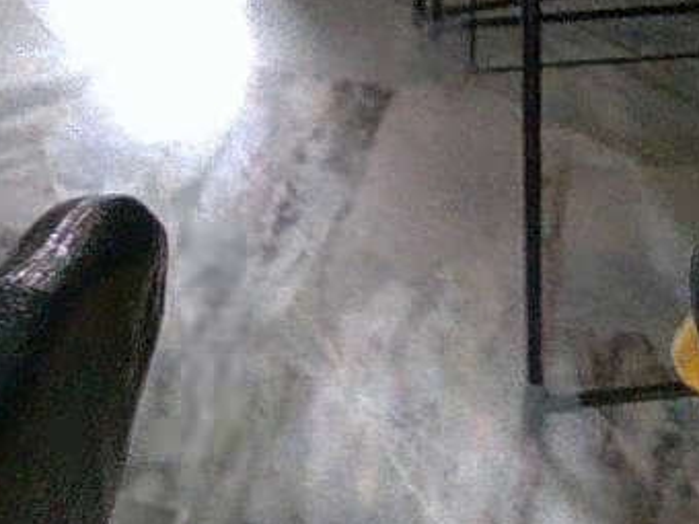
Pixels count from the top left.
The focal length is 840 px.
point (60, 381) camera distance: 2.9 inches.
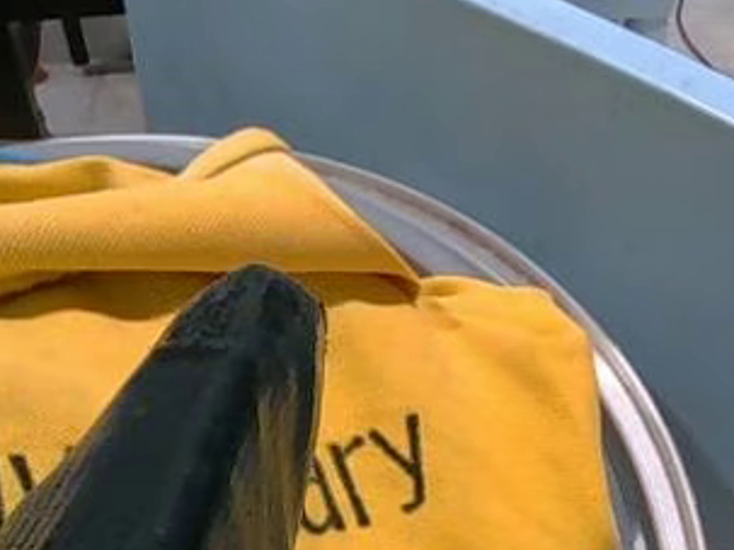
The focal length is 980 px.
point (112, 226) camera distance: 9.7 inches.
